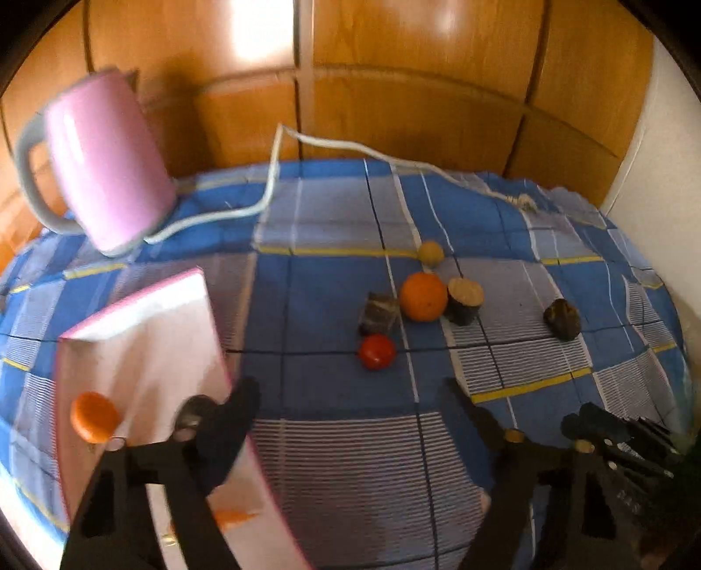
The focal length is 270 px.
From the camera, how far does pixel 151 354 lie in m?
0.18

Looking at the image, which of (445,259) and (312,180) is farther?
(312,180)

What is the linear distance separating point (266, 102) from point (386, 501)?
19.17 inches

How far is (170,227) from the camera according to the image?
0.27 m

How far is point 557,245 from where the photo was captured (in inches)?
11.14

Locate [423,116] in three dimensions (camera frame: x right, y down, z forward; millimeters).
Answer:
(121, -303, 343)

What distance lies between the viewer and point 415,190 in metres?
0.33

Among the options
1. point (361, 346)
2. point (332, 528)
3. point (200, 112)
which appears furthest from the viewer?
point (200, 112)

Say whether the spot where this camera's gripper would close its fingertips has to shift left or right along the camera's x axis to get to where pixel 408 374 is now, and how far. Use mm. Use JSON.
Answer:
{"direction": "right", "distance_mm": 45}

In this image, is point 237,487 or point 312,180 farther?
point 312,180

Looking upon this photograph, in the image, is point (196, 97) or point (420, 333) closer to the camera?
point (420, 333)

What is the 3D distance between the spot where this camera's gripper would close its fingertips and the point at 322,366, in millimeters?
66

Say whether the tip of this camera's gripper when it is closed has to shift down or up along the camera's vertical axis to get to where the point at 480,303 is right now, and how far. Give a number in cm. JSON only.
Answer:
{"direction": "up", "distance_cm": 3.7}

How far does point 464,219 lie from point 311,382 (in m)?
0.27

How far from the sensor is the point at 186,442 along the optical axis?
0.205 ft

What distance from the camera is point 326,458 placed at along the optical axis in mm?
152

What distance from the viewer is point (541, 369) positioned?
0.645 feet

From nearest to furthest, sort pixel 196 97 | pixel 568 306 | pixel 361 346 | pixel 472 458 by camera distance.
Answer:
pixel 472 458, pixel 361 346, pixel 568 306, pixel 196 97

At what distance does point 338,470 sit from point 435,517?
2.88 inches

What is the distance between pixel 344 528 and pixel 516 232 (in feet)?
1.21

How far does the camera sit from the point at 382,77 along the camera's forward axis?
0.954 feet

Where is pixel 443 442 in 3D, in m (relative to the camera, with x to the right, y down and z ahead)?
(0.066, 0.095, 0.161)

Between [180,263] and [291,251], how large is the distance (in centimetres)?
12.3

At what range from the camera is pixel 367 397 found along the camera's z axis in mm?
181

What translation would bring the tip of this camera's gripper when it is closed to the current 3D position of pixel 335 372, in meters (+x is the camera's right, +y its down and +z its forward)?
(-0.009, 0.013, 0.060)

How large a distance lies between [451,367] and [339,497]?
0.13 metres

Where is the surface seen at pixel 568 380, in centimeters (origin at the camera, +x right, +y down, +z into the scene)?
(21.3, 7.2, 18.8)
